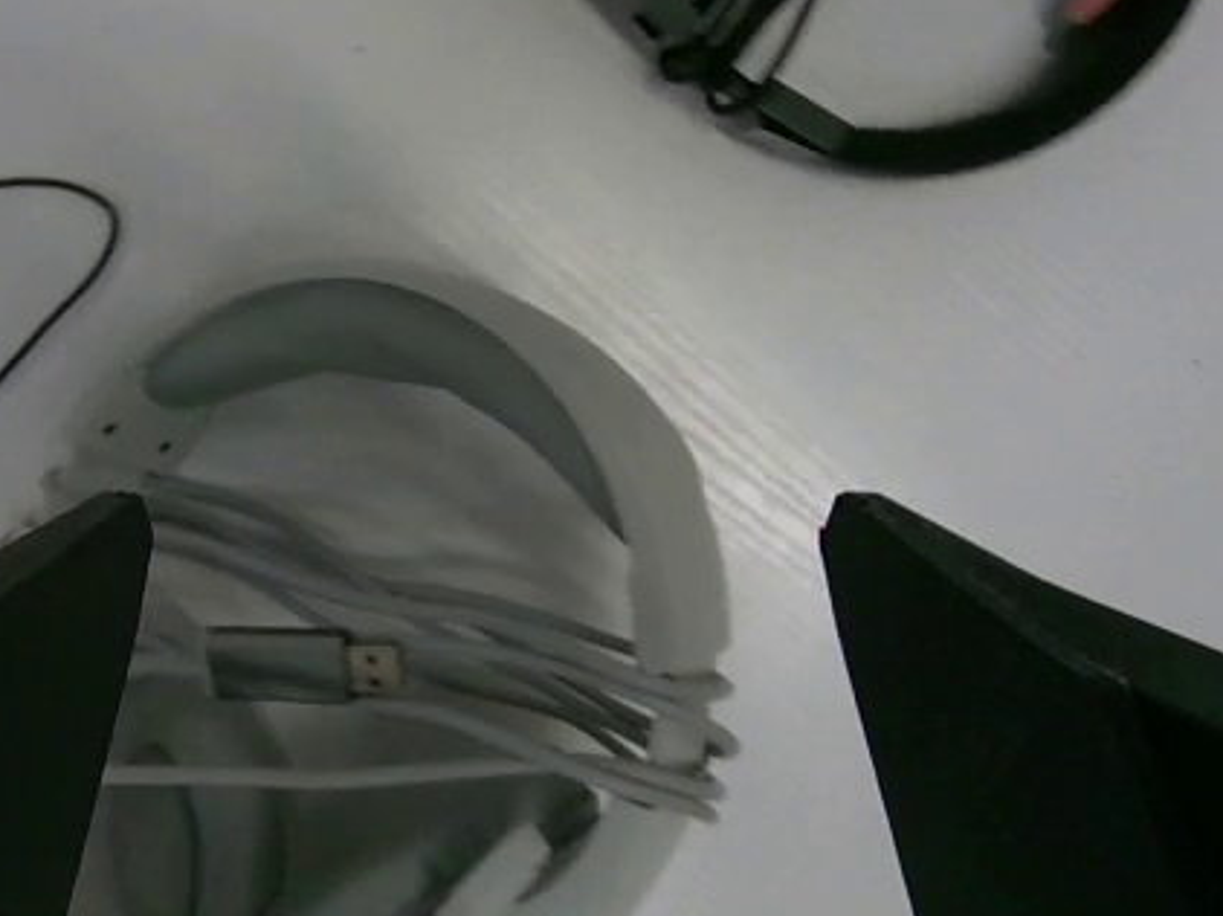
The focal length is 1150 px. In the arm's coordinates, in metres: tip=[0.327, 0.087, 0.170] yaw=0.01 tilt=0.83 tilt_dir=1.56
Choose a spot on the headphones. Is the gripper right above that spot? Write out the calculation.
Headphones: at (262, 888)
Where the gripper would land: (478, 410)
Offset right in the image ~ -0.053 m
Offset up in the image ~ -0.110 m
Image right, in the arm's axes = (cos(yaw), sin(yaw)) = (cos(0.01), sin(0.01)) = (1.000, 0.010)
Image up, in the arm's axes = (-sin(yaw), cos(yaw)) = (-0.010, 1.000)
Move = offset right * image right + offset up * image up = -0.053 * (1.000, 0.010) + (-0.110) * (-0.010, 1.000) = (-0.052, -0.111) m
New position = tip + move = (0.327, 0.087) + (-0.052, -0.111) = (0.275, -0.024) m
Length of the move = sqrt((-0.052)**2 + (-0.111)**2) = 0.123 m
Lined up (within 0.02 m)? 0.123 >= 0.02, so no
